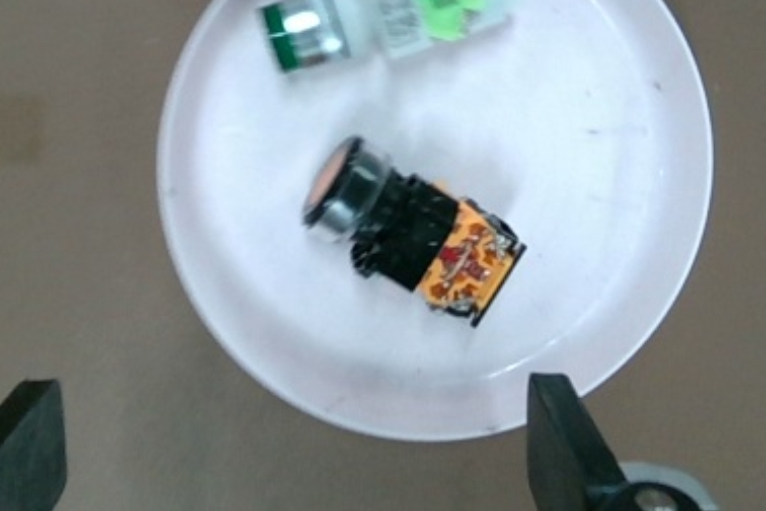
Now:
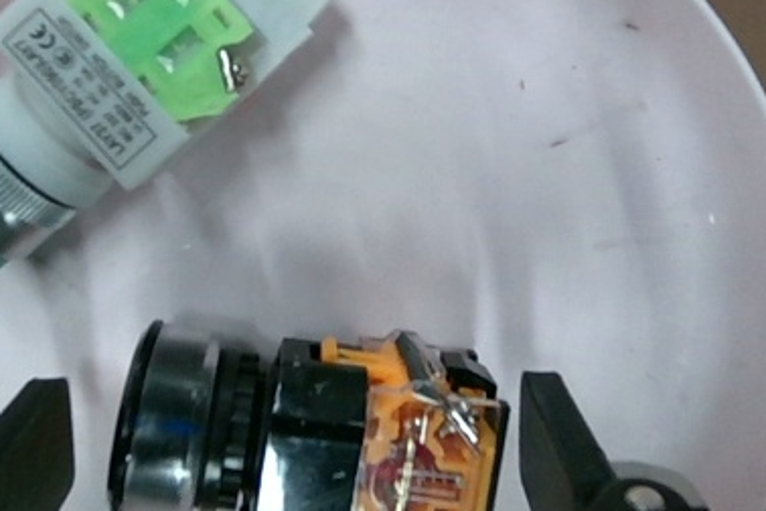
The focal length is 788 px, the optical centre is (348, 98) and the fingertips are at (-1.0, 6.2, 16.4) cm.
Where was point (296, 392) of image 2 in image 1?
[423, 197]
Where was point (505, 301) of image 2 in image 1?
[529, 204]
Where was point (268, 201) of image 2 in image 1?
[429, 99]
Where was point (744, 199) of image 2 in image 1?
[676, 202]
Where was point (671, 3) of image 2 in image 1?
[684, 81]
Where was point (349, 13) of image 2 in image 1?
[515, 17]
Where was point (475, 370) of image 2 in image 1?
[508, 227]
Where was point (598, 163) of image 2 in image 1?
[609, 153]
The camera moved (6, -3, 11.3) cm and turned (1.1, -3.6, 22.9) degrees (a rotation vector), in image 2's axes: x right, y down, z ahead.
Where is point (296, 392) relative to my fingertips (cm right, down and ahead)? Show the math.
Match in image 1: (423, 197)
Lens distortion: small
Corrected for the turn = (423, 197) rotated by (-1.1, 3.6, -22.9) degrees = (508, 166)
Disparity in y = 166 - 392 = -226 px
Pixels from centre = 166 - 98 = 68 px
Depth = (focal length * move down - pixels from centre * move ahead) / disparity = (788 * (-3) - 68 * 11.3) / (-226) = (-2364 - 768.4) / (-226) = -3132.4 / (-226) = 13.9 cm
Right of the camera = (x - centre x) * depth / focal length = (296 - 348) * 13.9 / 788 = -0.9 cm
Down from the camera = (y - centre y) * depth / focal length = (392 - 98) * 13.9 / 788 = 5.2 cm
Offset = (right, down, depth) - fingertips = (-0.9, 5.2, 13.9) - (-1.0, 6.2, 16.4) = (0.1, -1.0, -2.5) cm
Would closing now pinch that exact spot? maybe
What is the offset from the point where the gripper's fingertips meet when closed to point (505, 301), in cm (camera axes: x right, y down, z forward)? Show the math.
Match in image 1: (529, 204)
Lens distortion: small
Corrected for the turn = (529, 204) rotated by (-1.1, 3.6, -22.9) degrees = (612, 131)
Disparity in y = 131 - 301 = -170 px
Pixels from centre = 131 - 98 = 33 px
Depth = (focal length * move down - pixels from centre * move ahead) / disparity = (788 * (-3) - 33 * 11.3) / (-170) = (-2364 - 372.9) / (-170) = -2736.9 / (-170) = 16.1 cm
Right of the camera = (x - centre x) * depth / focal length = (505 - 348) * 16.1 / 788 = 3.2 cm
Down from the camera = (y - centre y) * depth / focal length = (301 - 98) * 16.1 / 788 = 4.1 cm
Offset = (right, down, depth) - fingertips = (3.2, 4.1, 16.1) - (-1.0, 6.2, 16.4) = (4.2, -2.1, -0.3) cm
Would closing now pinch that exact spot? no
